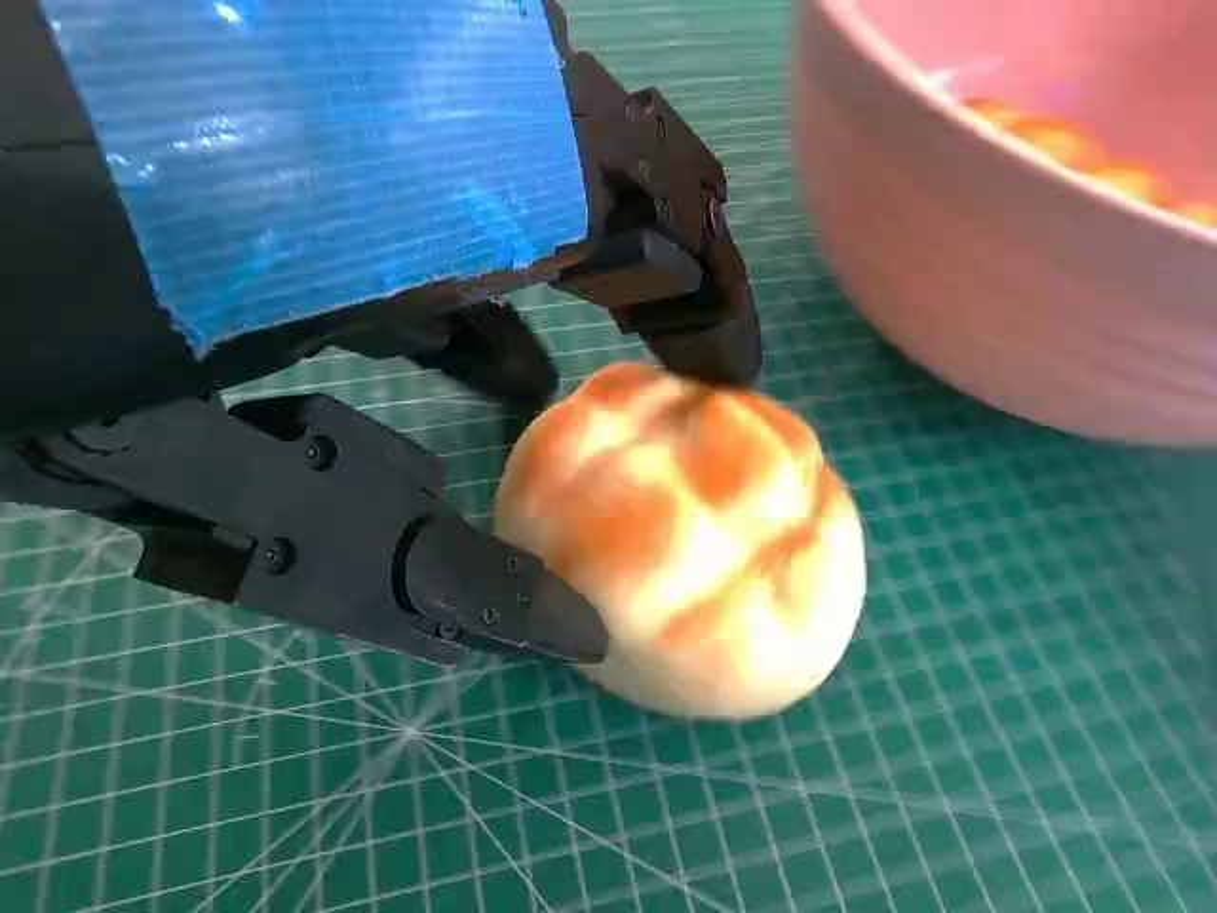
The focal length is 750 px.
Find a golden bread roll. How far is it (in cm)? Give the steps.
Position in the image: (687, 503)
Opposite edges: (590, 377), (792, 701)
Span in the image = √((792 - 590)² + (701 - 377)²) = 382 px
Real span ≈ 7.8 cm
Distance = focal length · real span / span in the image = 750 · 7.8 / 382 = 15.3 cm
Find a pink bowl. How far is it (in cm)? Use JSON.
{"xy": [1054, 295], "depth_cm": 15.2}
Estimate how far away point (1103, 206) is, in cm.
13.2
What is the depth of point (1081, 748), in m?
0.17
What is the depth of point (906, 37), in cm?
23.7
